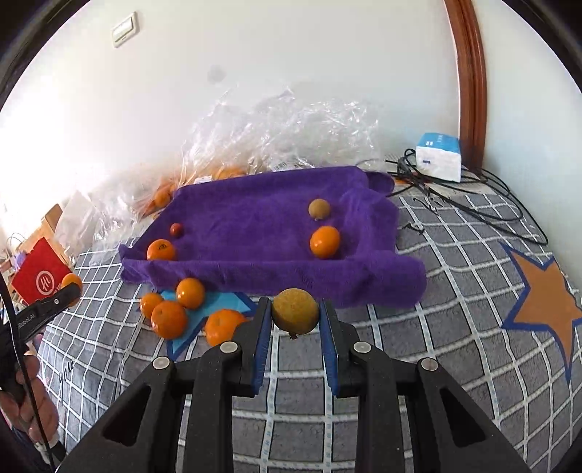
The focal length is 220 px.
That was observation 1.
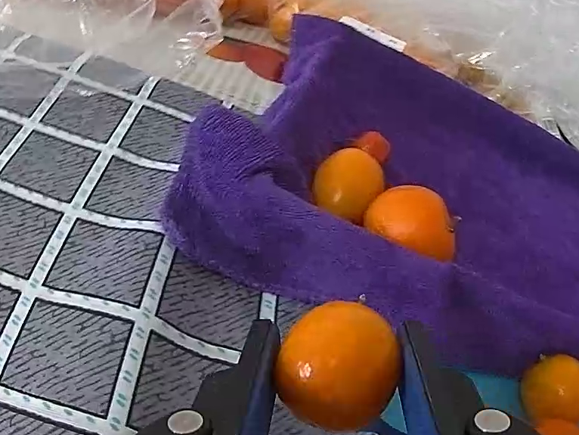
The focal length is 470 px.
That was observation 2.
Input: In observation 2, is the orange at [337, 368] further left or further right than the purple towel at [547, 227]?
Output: Left.
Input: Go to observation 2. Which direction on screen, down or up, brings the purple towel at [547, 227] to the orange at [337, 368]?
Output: Down.
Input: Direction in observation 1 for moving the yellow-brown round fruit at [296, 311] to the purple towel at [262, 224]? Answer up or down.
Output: Up.
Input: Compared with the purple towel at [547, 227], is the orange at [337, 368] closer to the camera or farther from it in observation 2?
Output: Closer.
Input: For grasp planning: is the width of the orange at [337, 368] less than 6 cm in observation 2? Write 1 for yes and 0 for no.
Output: 1
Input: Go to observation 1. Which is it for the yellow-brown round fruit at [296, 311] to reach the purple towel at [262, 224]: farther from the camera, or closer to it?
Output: Farther.
